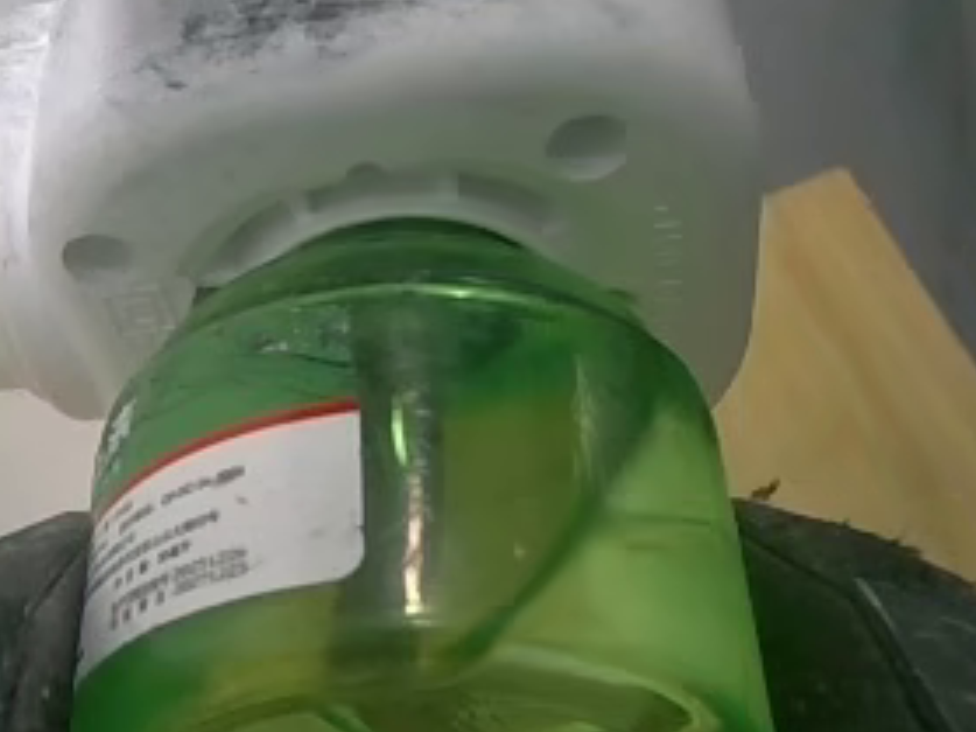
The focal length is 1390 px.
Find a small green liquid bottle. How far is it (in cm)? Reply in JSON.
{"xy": [418, 639], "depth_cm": 6.7}
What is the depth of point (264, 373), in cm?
8.0
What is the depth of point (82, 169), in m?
0.089
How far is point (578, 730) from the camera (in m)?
0.073
